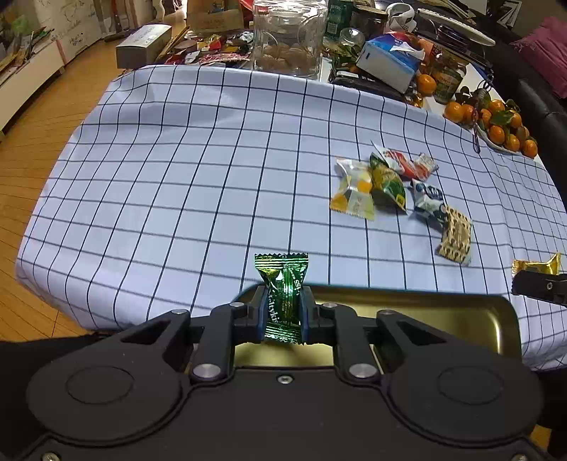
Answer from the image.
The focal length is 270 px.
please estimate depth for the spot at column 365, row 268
25.3 centimetres

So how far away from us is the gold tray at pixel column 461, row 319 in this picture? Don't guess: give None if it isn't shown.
21.9 centimetres

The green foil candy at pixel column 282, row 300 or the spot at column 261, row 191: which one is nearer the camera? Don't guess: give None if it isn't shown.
the green foil candy at pixel column 282, row 300

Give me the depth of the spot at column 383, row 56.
35.4 centimetres

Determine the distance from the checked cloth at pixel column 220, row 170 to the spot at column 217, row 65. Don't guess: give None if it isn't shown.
21.3 centimetres

